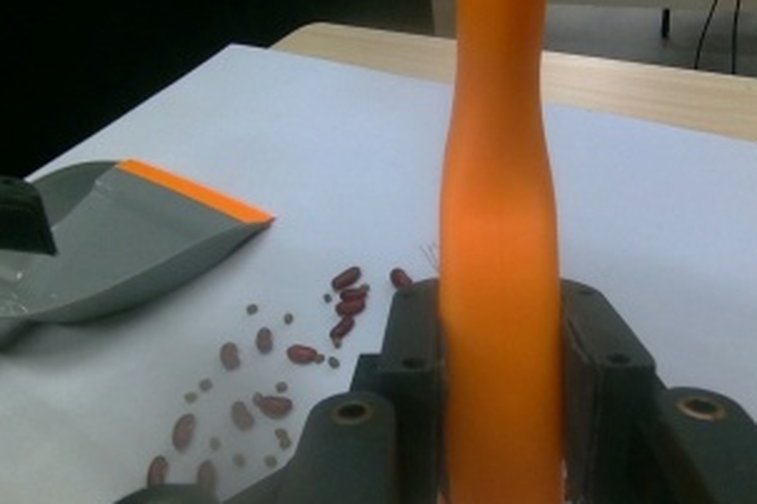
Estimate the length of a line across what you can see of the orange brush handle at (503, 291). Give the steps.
Actual size: about 1.9 cm
Opposite edges: (440, 291), (558, 291)
Apparent size = 558 - 440 = 118 px
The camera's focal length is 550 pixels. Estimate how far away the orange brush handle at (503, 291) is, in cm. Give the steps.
Distance from the camera = focal length * actual size / apparent size = 550 * 1.9 / 118 = 8.9 cm
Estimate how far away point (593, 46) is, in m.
1.704
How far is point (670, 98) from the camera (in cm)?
38.2
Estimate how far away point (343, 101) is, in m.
0.428
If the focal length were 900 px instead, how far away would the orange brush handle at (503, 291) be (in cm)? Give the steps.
Distance from the camera = focal length * actual size / apparent size = 900 * 1.9 / 118 = 14.5 cm
